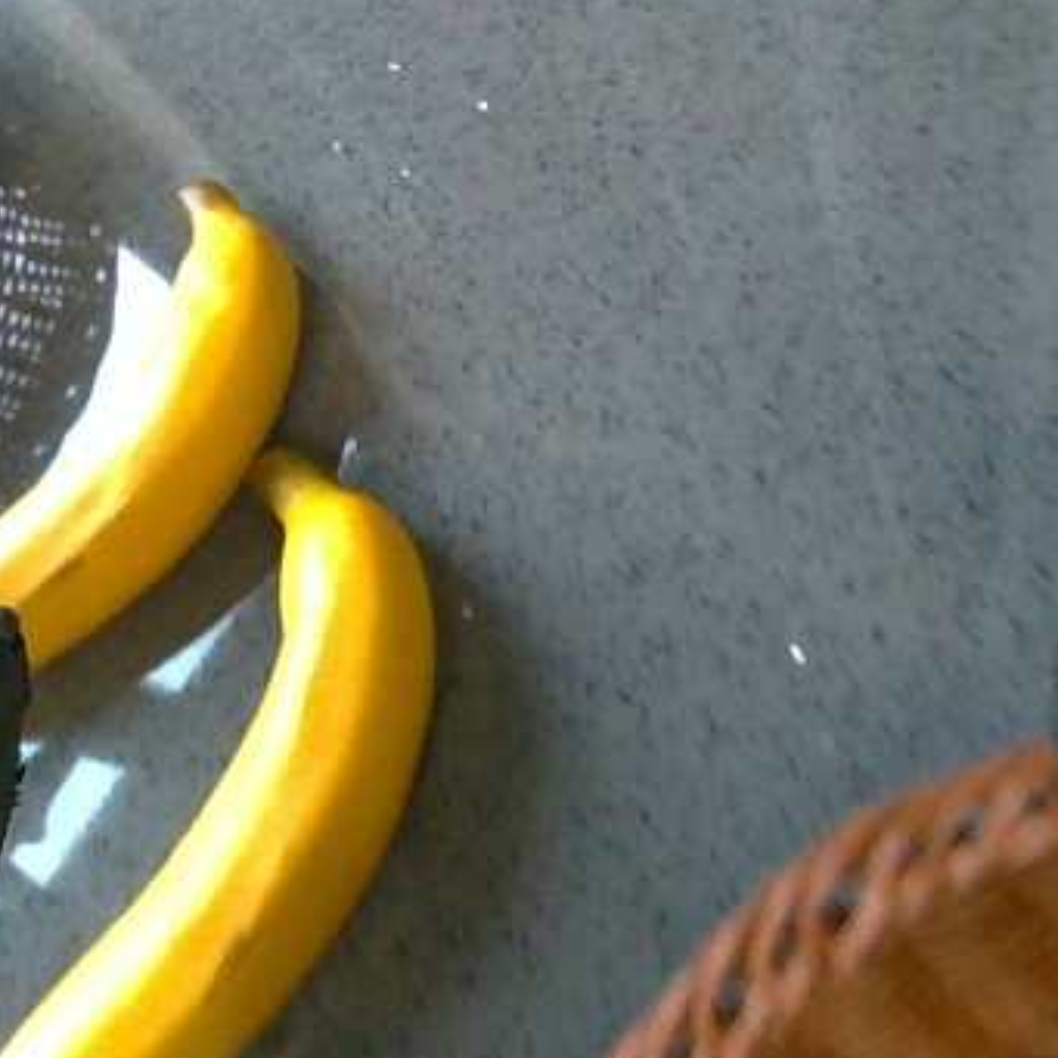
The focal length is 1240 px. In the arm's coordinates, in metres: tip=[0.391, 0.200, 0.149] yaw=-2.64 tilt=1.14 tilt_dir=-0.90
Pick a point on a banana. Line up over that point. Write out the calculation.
Banana: at (283, 848)
Where the gripper would land: (751, 925)
Offset right in the picture: about -0.102 m
Offset up in the picture: about 0.025 m
Picture right, in the arm's axes = (cos(yaw), sin(yaw)) = (cos(-2.64), sin(-2.64)) = (-0.877, -0.481)
Picture up, in the arm's axes = (-sin(yaw), cos(yaw)) = (0.481, -0.877)
Move = offset right * picture right + offset up * picture up = -0.102 * (-0.877, -0.481) + 0.025 * (0.481, -0.877) = (0.101, 0.027) m
New position = tip + move = (0.391, 0.200) + (0.101, 0.027) = (0.492, 0.227) m
Distance to move = sqrt(0.101^2 + 0.027^2) = 0.105 m
Lined up before moving (within 0.02 m)? 0.105 >= 0.02, so no
